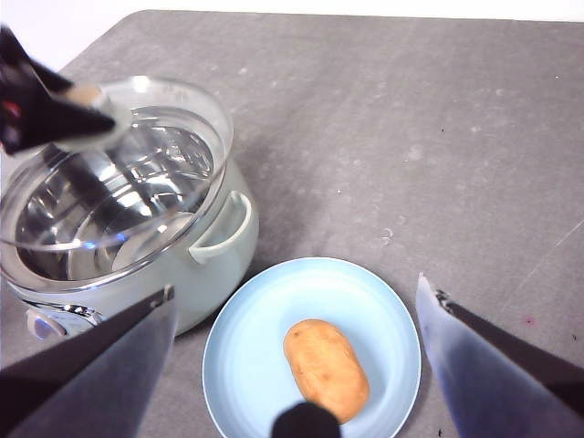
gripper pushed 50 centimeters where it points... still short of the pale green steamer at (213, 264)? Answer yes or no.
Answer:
No.
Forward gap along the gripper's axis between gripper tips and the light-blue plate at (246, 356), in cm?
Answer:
About 21.0 centimeters.
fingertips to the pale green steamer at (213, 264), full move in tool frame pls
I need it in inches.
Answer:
Shift 3.0 inches to the left, 4.1 inches down and 8.6 inches forward.
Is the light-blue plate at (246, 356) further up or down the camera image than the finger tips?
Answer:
In the camera image, the light-blue plate at (246, 356) appears further down.
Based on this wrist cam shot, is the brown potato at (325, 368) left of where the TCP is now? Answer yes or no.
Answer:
No.
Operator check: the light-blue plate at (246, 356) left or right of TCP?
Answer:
The answer is left.
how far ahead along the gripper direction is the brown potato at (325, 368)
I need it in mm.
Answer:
Estimated 147 millimeters.
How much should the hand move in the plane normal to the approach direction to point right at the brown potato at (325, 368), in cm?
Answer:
The alignment correction needed for the brown potato at (325, 368) in the gripper's own frame is 2.1 centimeters to the right and 15.8 centimeters down.
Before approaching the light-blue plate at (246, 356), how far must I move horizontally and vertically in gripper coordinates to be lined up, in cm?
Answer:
The alignment correction needed for the light-blue plate at (246, 356) in the gripper frame is 5.1 centimeters to the left and 19.9 centimeters down.
